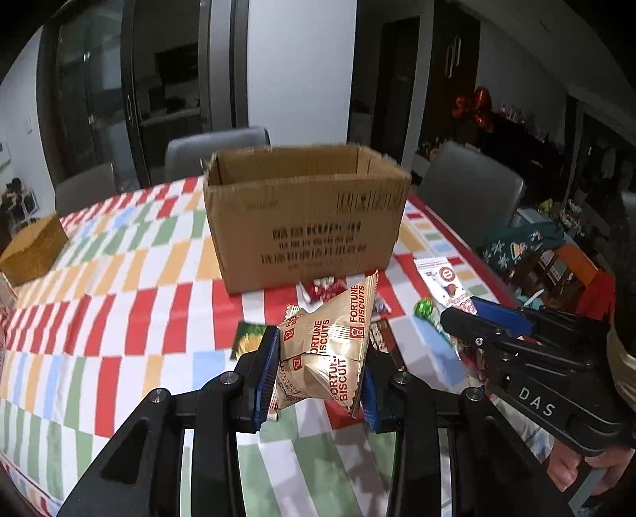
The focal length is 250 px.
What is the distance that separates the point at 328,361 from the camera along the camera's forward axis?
93 mm

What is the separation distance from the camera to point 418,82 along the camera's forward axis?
1.833m

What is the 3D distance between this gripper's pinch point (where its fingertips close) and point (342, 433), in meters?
0.135

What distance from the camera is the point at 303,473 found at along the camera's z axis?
0.528 ft

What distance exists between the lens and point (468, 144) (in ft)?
6.746

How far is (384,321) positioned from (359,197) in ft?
0.470

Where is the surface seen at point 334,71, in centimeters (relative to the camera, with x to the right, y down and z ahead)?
(11.1, -111.2, 103.1)

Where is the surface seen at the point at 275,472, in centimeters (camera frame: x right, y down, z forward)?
(-3.5, 17.9, 15.9)

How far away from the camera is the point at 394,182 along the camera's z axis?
24.8 centimetres

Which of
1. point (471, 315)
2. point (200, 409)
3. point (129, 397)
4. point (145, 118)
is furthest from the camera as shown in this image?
point (145, 118)

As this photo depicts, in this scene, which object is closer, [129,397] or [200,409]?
[200,409]

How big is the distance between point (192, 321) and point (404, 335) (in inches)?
10.28

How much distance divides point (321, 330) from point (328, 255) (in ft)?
0.664

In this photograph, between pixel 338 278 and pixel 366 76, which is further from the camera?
pixel 366 76

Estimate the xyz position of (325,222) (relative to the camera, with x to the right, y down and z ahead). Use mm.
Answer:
(12, -53, 263)

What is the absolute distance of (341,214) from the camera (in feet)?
0.858

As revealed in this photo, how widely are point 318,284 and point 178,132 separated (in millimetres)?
3393

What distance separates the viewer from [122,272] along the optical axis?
12.88 inches

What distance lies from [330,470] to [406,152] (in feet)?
9.668

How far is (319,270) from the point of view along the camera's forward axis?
31.5 centimetres

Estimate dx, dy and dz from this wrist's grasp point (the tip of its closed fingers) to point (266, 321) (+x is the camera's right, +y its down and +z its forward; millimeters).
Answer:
(-57, 26, 152)

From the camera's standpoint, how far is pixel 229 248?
255 mm

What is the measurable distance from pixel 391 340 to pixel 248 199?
0.689 ft

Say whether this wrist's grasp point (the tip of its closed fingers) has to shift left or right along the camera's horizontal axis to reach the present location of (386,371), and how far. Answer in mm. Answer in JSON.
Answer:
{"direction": "right", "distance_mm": 27}

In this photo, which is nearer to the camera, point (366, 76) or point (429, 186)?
point (429, 186)

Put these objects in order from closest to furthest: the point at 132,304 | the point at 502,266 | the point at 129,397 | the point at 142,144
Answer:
the point at 129,397
the point at 132,304
the point at 502,266
the point at 142,144

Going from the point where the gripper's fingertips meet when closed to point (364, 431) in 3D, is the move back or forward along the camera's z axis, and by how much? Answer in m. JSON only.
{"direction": "forward", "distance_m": 0.062}
